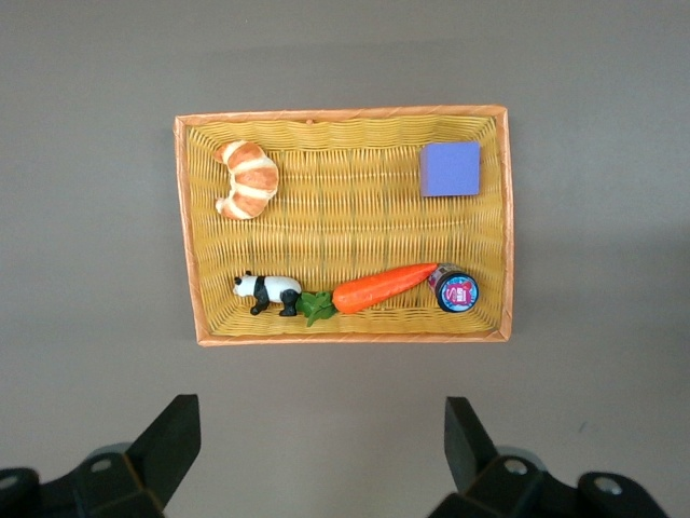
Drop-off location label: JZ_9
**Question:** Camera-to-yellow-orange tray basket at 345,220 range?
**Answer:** Maybe 22.0 inches.

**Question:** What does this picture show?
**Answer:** A top-down view of a rectangular woven container holding a croissant, a blue-purple block, a panda figure, a carrot and a small round-lidded jar, with two dark gripper fingers at the bottom edge.

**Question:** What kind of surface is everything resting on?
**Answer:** It is a plain, smooth grey surface.

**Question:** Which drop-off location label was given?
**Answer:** JZ_9

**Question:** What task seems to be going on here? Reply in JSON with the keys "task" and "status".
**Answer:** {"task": "possibly picking or placing small objects in a basket", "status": "gripper is open and not holding anything visible"}

